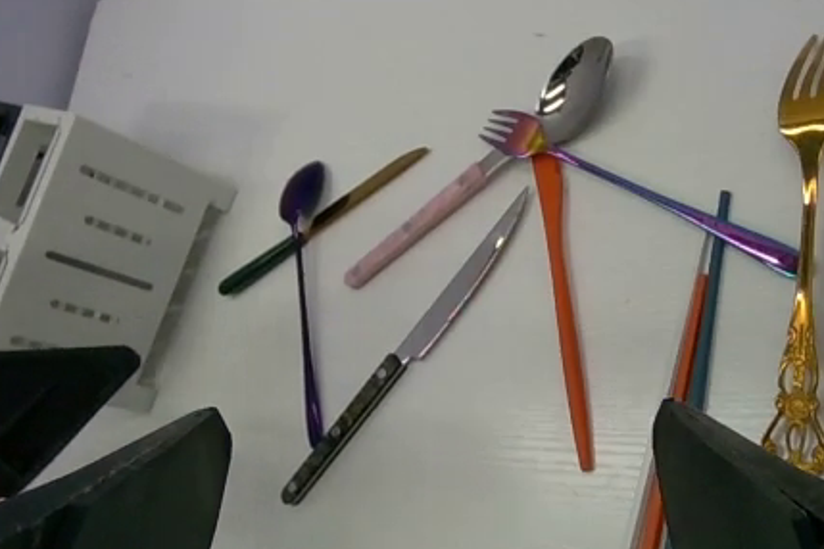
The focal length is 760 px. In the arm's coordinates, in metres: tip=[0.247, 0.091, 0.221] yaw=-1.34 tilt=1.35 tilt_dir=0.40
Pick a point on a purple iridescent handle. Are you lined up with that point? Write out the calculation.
Purple iridescent handle: pixel (755, 244)
Where the gripper would land if it went straight down: (767, 531)
Gap right in the picture ~ 0.018 m
Gap up in the picture ~ 0.116 m
Picture right, in the arm's axes = (cos(yaw), sin(yaw)) = (cos(-1.34), sin(-1.34)) = (0.229, -0.973)
Picture up, in the arm's axes = (-sin(yaw), cos(yaw)) = (0.973, 0.229)
Move = gap right * picture right + gap up * picture up = 0.018 * (0.229, -0.973) + 0.116 * (0.973, 0.229) = (0.117, 0.009) m
Goal = tip + move = (0.247, 0.091) + (0.117, 0.009) = (0.364, 0.100) m
Distance to move = sqrt(0.117**2 + 0.009**2) = 0.117 m
Lined up (within 0.02 m)? 0.117 >= 0.02, so no
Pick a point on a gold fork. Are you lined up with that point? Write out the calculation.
Gold fork: pixel (811, 100)
Where the gripper would land if it went straight down: (767, 531)
Gap right in the picture ~ 0.056 m
Gap up in the picture ~ 0.158 m
Picture right, in the arm's axes = (cos(yaw), sin(yaw)) = (cos(-1.34), sin(-1.34)) = (0.229, -0.973)
Picture up, in the arm's axes = (-sin(yaw), cos(yaw)) = (0.973, 0.229)
Move = gap right * picture right + gap up * picture up = 0.056 * (0.229, -0.973) + 0.158 * (0.973, 0.229) = (0.167, -0.018) m
Goal = tip + move = (0.247, 0.091) + (0.167, -0.018) = (0.414, 0.073) m
Distance to move = sqrt(0.167**2 + (-0.018)**2) = 0.168 m
Lined up (within 0.02 m)? 0.168 >= 0.02, so no
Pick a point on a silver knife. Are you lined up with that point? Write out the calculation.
Silver knife: pixel (448, 306)
Where the gripper would land if it went straight down: (767, 531)
Gap right in the picture ~ -0.147 m
Gap up in the picture ~ 0.135 m
Picture right, in the arm's axes = (cos(yaw), sin(yaw)) = (cos(-1.34), sin(-1.34)) = (0.229, -0.973)
Picture up, in the arm's axes = (-sin(yaw), cos(yaw)) = (0.973, 0.229)
Move = gap right * picture right + gap up * picture up = -0.147 * (0.229, -0.973) + 0.135 * (0.973, 0.229) = (0.098, 0.174) m
Goal = tip + move = (0.247, 0.091) + (0.098, 0.174) = (0.345, 0.265) m
Distance to move = sqrt(0.098**2 + 0.174**2) = 0.200 m
Lined up (within 0.02 m)? 0.200 >= 0.02, so no
